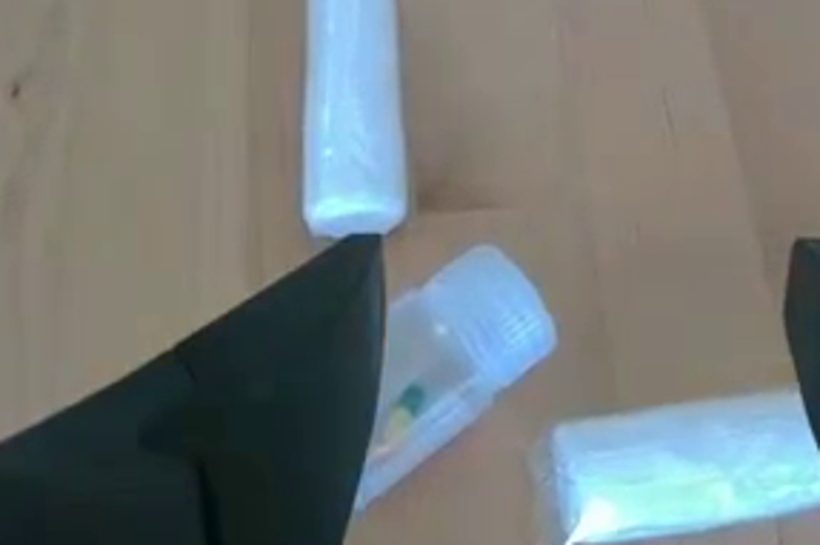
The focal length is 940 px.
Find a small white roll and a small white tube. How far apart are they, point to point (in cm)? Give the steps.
Small white roll: at (352, 184), depth ≈ 23.6 cm
Small white tube: at (704, 466), depth ≈ 20.9 cm
Gap across the image ≈ 10.4 cm
Depth gap = 23.6 - 20.9 = 2.7 cm
Distance = √(gap across the image² + depth gap²) = √(10.4² + 2.7²) = 10.7 cm
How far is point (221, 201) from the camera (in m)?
0.249
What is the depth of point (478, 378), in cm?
21.4
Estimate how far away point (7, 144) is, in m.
0.251
